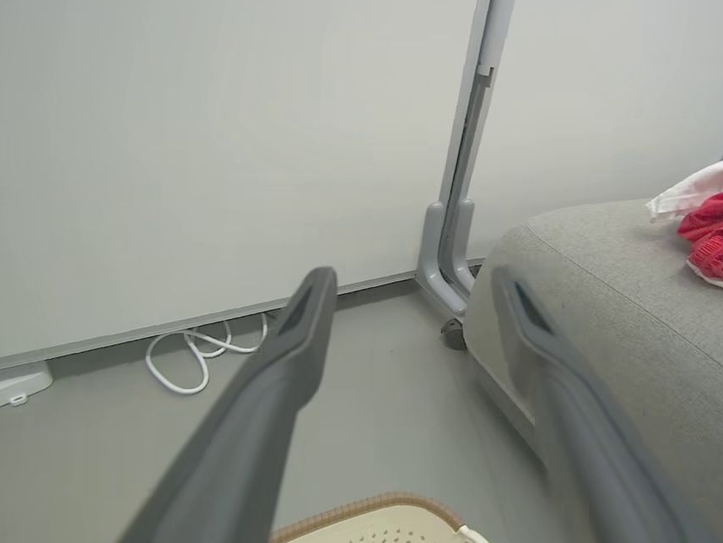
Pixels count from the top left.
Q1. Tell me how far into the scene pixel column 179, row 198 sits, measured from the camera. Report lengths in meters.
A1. 0.619 m.

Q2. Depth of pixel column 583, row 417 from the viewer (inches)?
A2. 2.3 in.

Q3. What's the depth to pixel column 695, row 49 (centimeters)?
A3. 86.5 cm.

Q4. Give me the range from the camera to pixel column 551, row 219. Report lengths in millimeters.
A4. 556 mm.

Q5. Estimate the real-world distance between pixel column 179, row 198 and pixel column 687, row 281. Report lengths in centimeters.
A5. 65.5 cm.

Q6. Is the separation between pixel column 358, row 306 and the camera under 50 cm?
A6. No.

